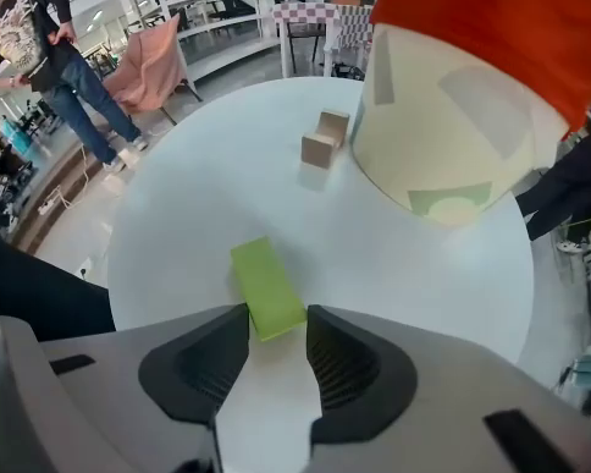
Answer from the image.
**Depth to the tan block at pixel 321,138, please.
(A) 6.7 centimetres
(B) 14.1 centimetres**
(B) 14.1 centimetres

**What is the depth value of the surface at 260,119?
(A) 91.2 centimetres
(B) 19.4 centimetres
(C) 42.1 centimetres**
(B) 19.4 centimetres

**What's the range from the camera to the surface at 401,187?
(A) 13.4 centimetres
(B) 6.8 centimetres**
(A) 13.4 centimetres

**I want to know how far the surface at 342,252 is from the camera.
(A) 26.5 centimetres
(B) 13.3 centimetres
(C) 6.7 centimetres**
(B) 13.3 centimetres

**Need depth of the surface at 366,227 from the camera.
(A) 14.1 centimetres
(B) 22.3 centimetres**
(A) 14.1 centimetres

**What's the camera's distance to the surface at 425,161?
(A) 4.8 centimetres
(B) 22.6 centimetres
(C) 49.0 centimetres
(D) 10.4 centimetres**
(D) 10.4 centimetres

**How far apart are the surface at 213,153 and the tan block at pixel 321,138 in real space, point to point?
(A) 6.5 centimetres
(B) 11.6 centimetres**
(B) 11.6 centimetres

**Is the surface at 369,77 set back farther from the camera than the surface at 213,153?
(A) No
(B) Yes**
(A) No

